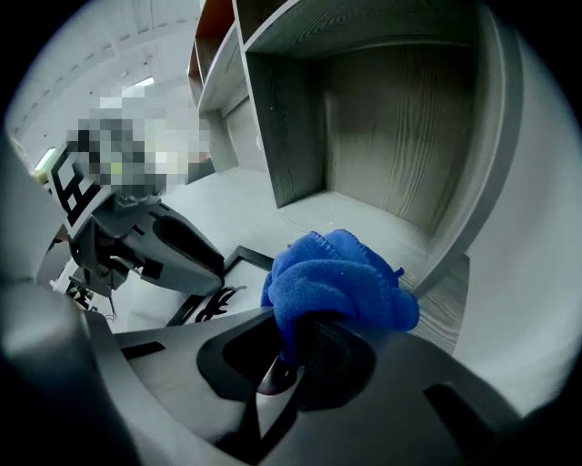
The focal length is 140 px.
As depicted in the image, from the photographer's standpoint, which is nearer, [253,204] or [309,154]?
[309,154]

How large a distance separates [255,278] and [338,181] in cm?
25.2

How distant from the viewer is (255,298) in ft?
0.414

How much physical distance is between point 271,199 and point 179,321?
0.272 metres

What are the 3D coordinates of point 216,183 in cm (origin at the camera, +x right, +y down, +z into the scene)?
(-31.6, -21.9, 52.3)

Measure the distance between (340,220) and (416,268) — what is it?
0.127 m

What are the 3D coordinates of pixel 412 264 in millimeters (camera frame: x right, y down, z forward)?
(147, 36, 132)

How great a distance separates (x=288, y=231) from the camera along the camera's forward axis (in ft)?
0.690

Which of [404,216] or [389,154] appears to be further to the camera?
[404,216]

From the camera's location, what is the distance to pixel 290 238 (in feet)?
0.652

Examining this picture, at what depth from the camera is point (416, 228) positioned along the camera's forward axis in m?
0.172

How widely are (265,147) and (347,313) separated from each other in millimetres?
234

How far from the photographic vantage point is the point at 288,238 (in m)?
0.199

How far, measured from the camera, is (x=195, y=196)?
0.460 metres

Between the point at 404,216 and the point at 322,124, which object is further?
the point at 322,124

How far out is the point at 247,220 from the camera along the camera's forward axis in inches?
9.92

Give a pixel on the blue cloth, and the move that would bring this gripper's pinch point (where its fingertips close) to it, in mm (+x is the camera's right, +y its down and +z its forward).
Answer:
[337, 277], offset (39, -24, -17)

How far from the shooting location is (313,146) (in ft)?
0.805
